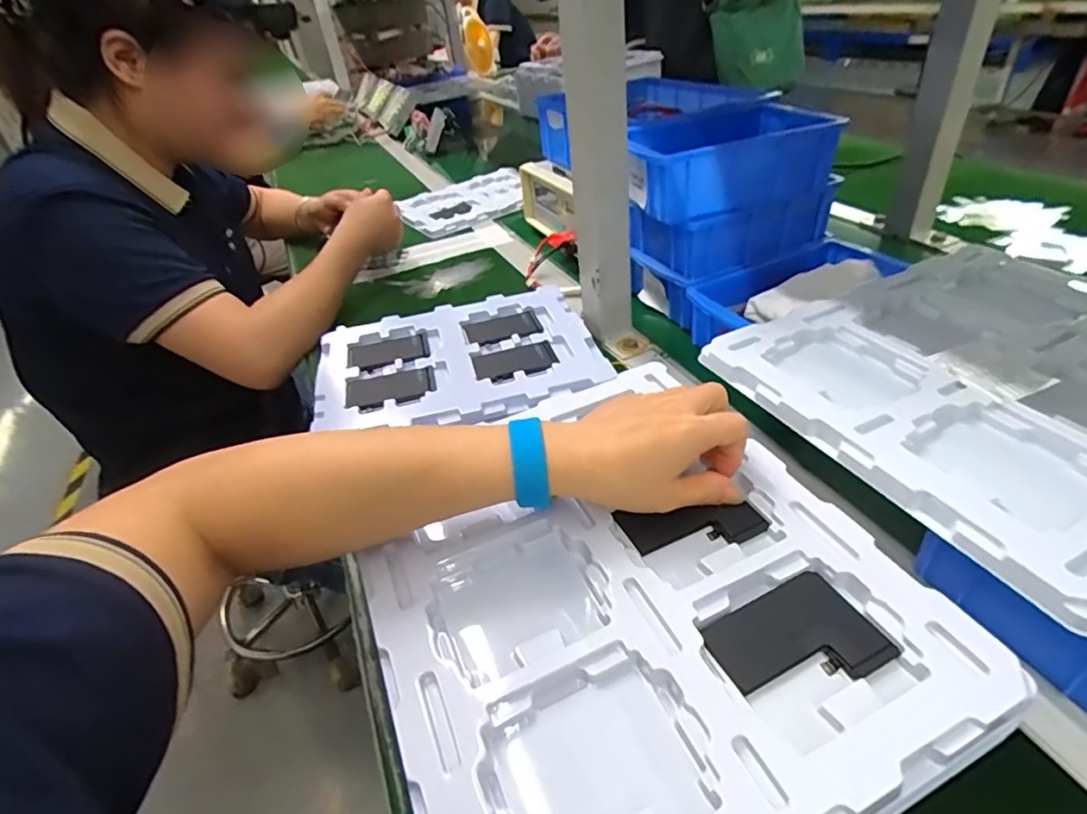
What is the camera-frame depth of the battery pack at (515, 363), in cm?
56.5
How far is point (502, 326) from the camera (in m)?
0.62
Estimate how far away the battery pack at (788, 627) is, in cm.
29.1
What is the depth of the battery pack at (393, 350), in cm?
59.8
